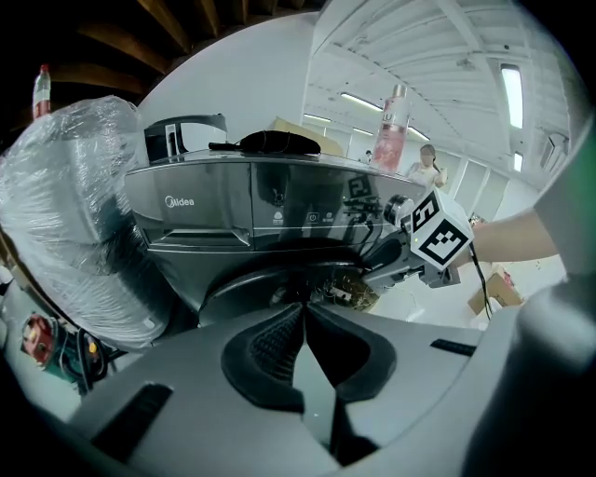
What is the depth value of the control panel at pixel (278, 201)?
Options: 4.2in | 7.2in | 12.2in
7.2in
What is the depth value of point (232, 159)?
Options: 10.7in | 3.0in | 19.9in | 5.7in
5.7in
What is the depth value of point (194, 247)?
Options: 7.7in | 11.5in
7.7in
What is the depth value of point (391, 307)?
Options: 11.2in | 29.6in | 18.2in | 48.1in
48.1in
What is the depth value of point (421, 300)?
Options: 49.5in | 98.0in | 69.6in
49.5in
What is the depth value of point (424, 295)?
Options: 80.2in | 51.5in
51.5in
